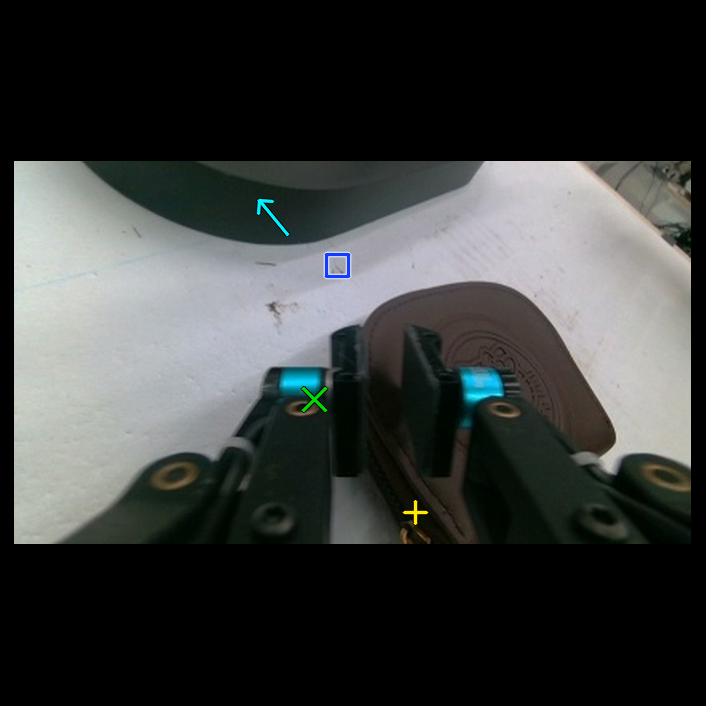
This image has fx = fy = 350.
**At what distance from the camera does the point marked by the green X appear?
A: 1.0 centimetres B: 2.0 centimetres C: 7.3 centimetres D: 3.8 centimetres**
C

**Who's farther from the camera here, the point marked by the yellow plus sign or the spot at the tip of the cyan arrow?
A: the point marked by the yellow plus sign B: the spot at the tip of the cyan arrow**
B

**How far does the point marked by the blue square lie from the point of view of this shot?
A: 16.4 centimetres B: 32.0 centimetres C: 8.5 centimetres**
A

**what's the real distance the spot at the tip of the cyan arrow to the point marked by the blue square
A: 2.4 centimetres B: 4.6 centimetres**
B

